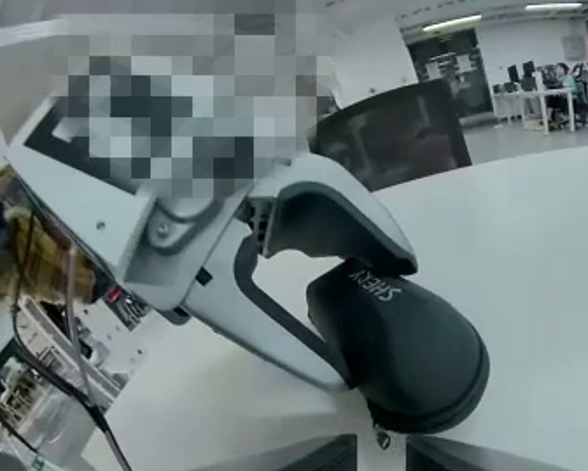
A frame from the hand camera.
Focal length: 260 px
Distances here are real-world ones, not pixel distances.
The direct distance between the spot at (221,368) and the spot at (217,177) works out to 22cm.
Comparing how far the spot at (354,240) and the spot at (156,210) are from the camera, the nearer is the spot at (156,210).
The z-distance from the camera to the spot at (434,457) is 5cm.
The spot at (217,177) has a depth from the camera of 13cm.
